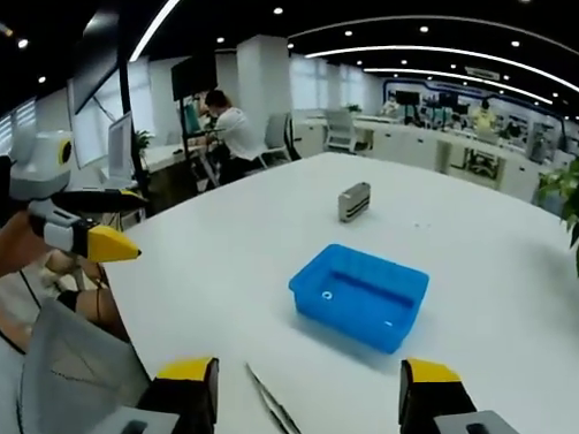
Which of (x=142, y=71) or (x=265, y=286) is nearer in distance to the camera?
(x=265, y=286)

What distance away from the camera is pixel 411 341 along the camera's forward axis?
26.1cm

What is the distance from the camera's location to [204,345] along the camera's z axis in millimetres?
286

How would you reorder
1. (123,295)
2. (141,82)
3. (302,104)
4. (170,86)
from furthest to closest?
1. (302,104)
2. (170,86)
3. (141,82)
4. (123,295)

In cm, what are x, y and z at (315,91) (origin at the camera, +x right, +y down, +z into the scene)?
(61.1, -319.5, 556.4)

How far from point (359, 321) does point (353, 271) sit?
0.411 feet

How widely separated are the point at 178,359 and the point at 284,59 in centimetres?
520.6

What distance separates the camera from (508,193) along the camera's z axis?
1.712m

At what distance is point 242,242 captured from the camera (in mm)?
520

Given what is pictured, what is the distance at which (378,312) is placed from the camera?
31.3 cm

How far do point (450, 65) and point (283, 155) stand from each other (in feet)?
16.714

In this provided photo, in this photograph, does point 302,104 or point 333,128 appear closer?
point 333,128

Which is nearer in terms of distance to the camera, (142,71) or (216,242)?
(216,242)

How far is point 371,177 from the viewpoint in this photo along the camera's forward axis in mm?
859

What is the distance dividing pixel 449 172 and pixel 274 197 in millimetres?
3468

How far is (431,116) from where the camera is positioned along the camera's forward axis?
4.412 m

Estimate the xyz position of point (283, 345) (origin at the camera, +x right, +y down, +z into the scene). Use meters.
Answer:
(-0.009, 0.165, 0.283)

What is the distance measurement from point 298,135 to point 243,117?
1.584 m

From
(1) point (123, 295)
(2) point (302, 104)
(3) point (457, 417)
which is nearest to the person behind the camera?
(3) point (457, 417)

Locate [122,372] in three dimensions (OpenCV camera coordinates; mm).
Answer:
(-223, 190, 211)

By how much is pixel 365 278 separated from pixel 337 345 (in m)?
0.129

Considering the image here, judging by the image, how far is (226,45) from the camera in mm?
4043

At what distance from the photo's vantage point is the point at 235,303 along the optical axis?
1.179ft
